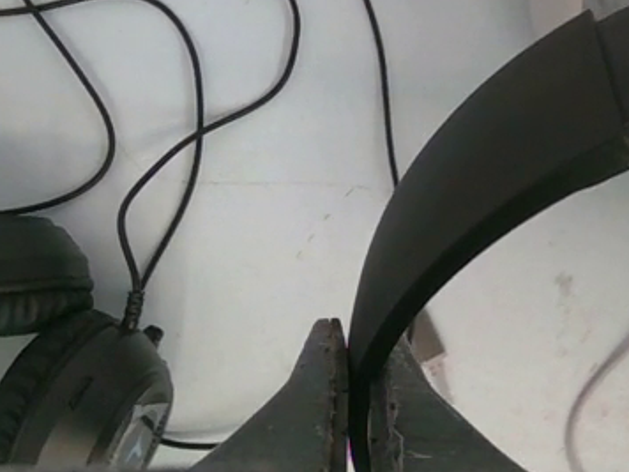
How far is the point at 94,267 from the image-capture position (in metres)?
0.423

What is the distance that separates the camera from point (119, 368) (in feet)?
1.105

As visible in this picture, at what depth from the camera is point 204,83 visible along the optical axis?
1.442 ft

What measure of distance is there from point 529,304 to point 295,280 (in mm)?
137

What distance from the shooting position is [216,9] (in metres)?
0.445

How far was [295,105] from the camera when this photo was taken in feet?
1.448

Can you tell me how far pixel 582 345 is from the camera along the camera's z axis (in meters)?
0.436

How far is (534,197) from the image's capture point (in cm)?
8.3

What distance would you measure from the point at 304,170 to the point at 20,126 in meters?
0.157

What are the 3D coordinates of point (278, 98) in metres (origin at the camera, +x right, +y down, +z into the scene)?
(-0.020, -0.079, 0.442)

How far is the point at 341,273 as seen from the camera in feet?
1.414

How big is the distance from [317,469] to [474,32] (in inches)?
16.33

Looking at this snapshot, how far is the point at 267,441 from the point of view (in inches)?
3.50

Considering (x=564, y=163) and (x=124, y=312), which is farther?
(x=124, y=312)

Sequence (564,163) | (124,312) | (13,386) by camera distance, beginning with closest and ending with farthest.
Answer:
(564,163) < (13,386) < (124,312)

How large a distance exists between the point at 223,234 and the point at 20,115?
12.8 cm

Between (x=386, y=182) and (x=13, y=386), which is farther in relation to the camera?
(x=386, y=182)

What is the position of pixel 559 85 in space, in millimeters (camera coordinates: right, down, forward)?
(28, -17, 86)

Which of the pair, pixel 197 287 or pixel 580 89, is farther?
pixel 197 287

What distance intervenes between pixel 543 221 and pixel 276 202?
0.518 feet

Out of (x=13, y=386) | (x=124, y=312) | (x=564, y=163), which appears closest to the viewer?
(x=564, y=163)

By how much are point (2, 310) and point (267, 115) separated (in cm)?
18.2

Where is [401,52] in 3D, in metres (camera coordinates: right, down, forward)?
(0.053, -0.109, 0.450)
